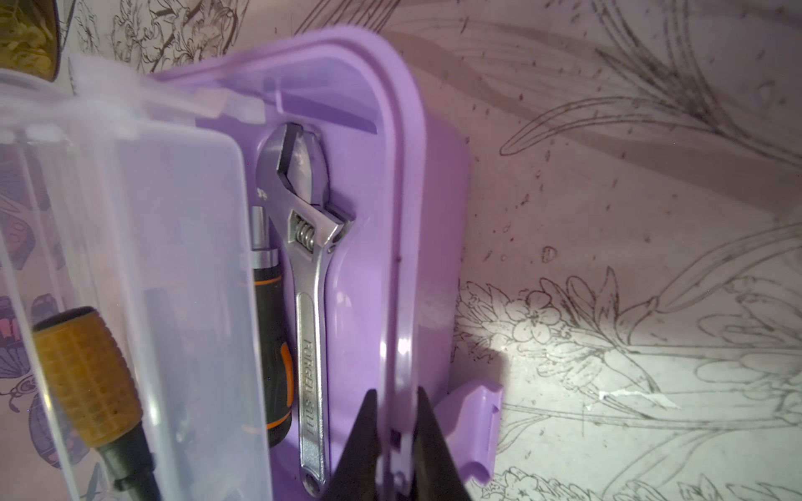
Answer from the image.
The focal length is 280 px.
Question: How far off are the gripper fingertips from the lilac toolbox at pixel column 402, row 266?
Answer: 52 mm.

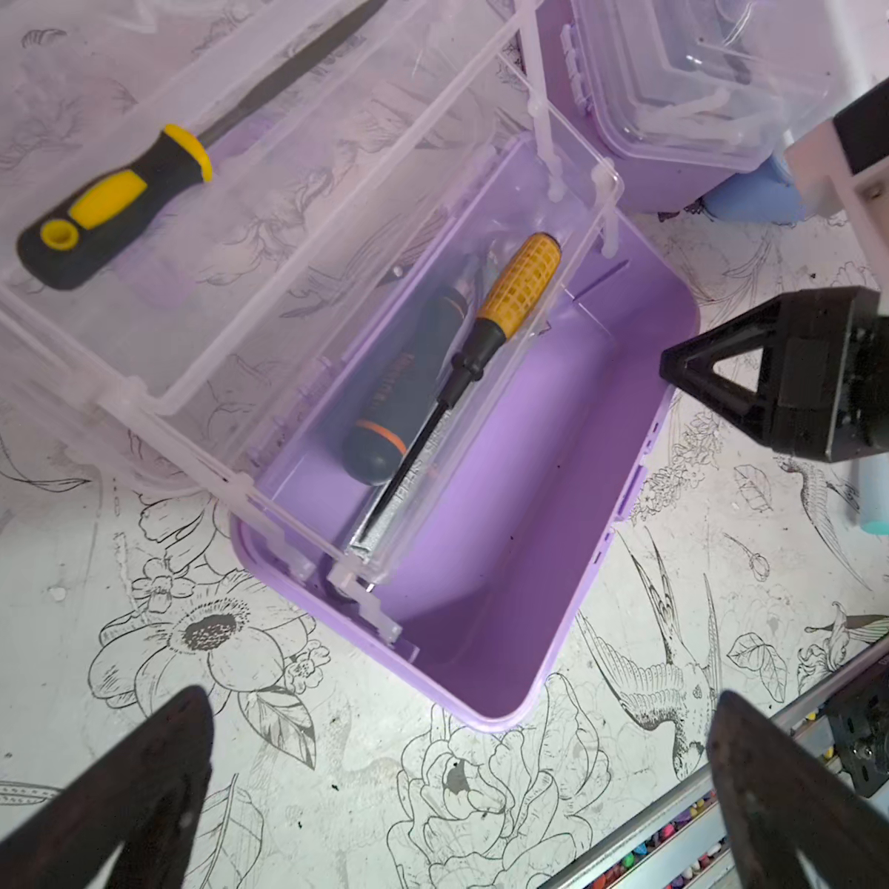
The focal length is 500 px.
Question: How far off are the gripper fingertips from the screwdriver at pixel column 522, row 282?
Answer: 207 mm.

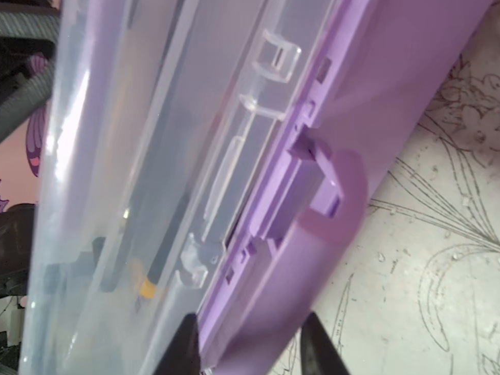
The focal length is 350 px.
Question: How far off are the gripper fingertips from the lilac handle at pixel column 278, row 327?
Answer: 12 mm.

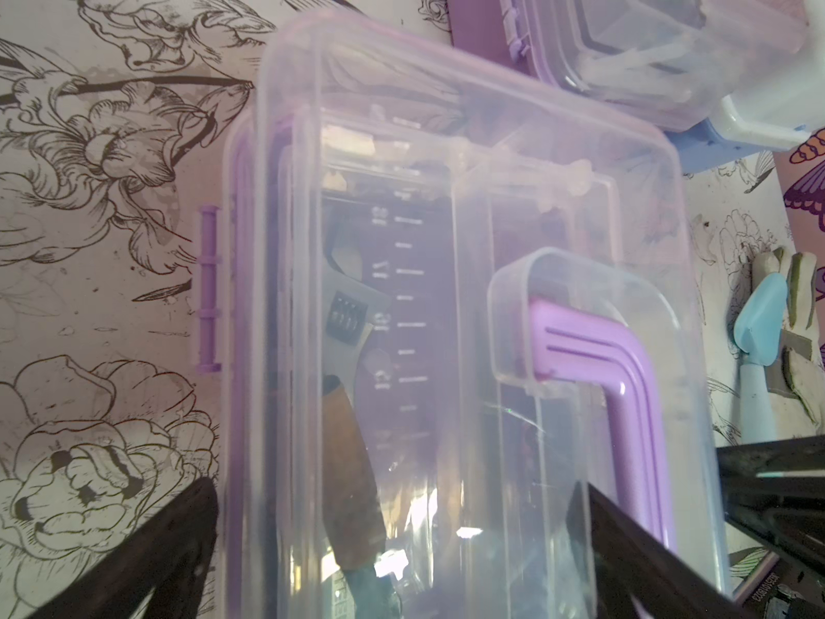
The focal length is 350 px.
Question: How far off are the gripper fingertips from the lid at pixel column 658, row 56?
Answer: 234 mm.

